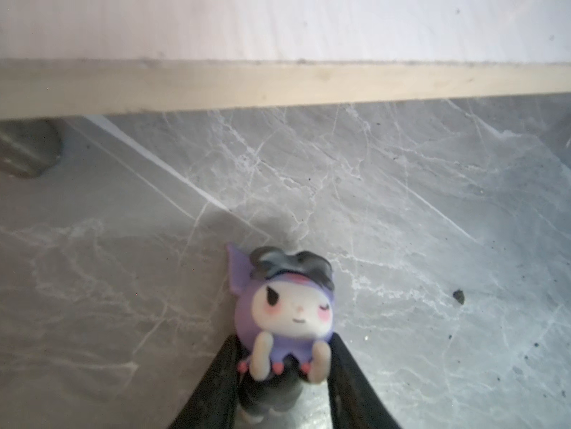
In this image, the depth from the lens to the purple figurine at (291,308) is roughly 7.7 centimetres.
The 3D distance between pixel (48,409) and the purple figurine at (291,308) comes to 9.1 centimetres.
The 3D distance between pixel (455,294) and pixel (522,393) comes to 6.3 centimetres.
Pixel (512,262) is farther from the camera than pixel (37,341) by 6.4 centimetres.
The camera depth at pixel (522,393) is 13.5 centimetres.
